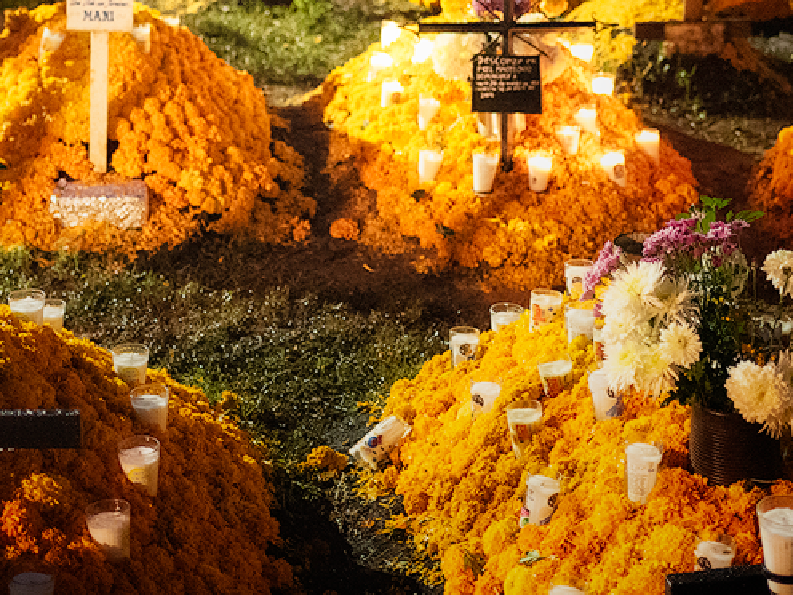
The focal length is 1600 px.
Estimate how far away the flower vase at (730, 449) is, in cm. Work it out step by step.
Endpoints: (688, 444), (779, 444)
True span ≈ 22.5 cm
Apparent span = 779 - 688 = 91 px
Depth = focal length * true span / apparent span = 1600 * 22.5 / 91 = 395.6 cm
